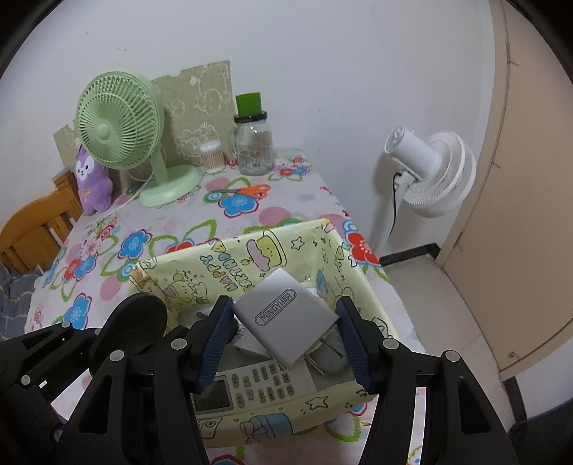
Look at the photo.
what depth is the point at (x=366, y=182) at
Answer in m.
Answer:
Approx. 0.727 m
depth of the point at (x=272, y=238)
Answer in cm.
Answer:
Approx. 19.9 cm
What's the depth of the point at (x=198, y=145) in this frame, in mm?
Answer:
Approx. 527 mm
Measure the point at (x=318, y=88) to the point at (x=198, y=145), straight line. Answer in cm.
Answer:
Approx. 36.1 cm
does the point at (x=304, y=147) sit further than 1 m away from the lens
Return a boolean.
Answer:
False
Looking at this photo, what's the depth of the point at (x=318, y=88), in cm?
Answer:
Approx. 48.1 cm
